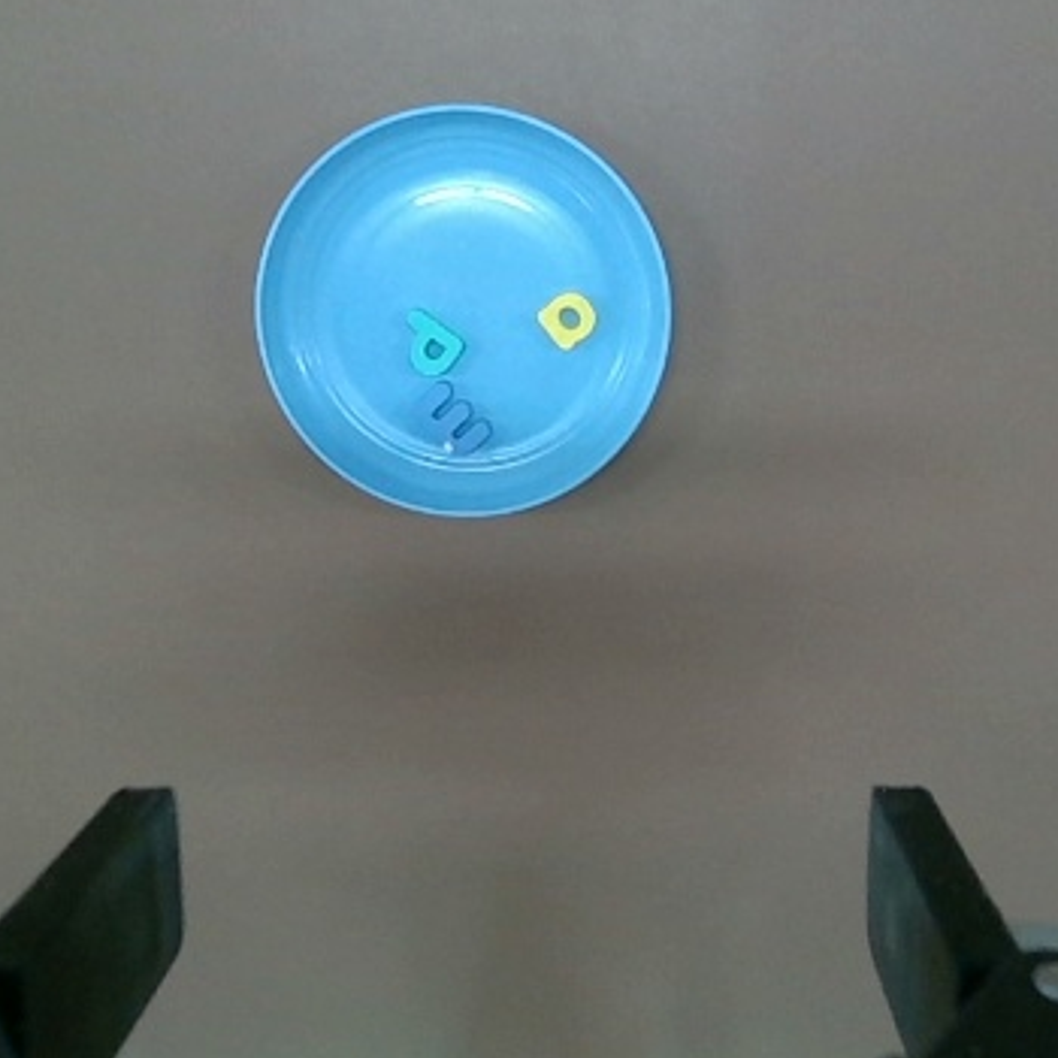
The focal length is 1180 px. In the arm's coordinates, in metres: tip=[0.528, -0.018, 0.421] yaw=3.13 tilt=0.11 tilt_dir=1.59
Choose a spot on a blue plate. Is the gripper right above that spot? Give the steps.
Blue plate: pixel (460, 279)
Going straight down, the gripper lands at: (577, 330)
Offset right in the image ≈ -0.055 m
Offset up in the image ≈ 0.026 m
Image right, in the arm's axes = (cos(yaw), sin(yaw)) = (cos(3.13), sin(3.13)) = (-1.000, 0.012)
Image up, in the arm's axes = (-sin(yaw), cos(yaw)) = (-0.012, -1.000)
Move = offset right × image right + offset up × image up = -0.055 × (-1.000, 0.012) + 0.026 × (-0.012, -1.000) = (0.055, -0.027) m
New position = tip + move = (0.528, -0.018) + (0.055, -0.027) = (0.583, -0.045) m
Distance to move = √(0.055² + (-0.027)²) = 0.061 m
Lined up (within 0.02 m)? 0.061 ≥ 0.02, so no
